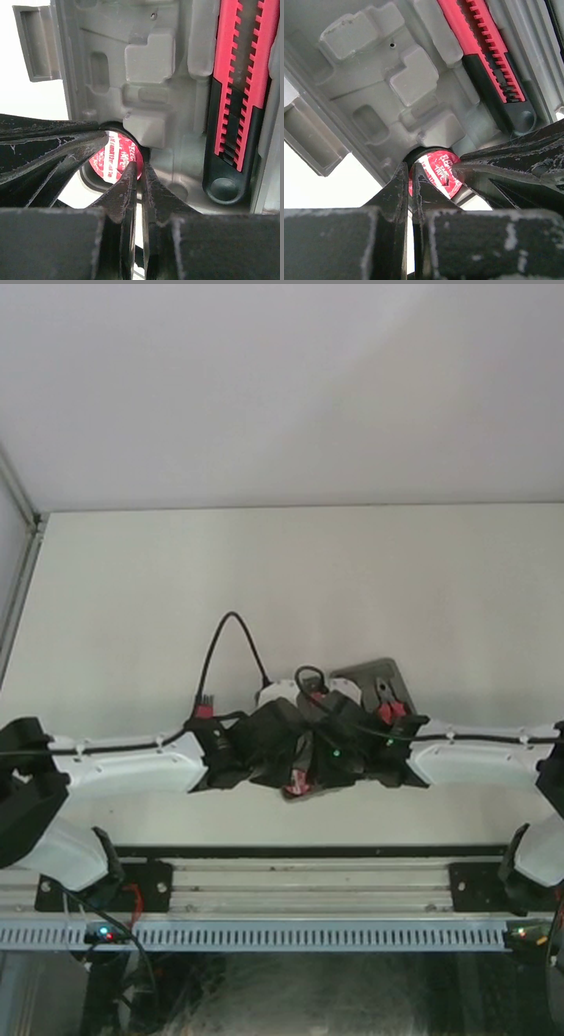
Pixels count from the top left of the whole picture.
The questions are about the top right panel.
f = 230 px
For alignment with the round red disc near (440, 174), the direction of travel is right.
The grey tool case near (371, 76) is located 6.3 cm from the end effector's fingertips.
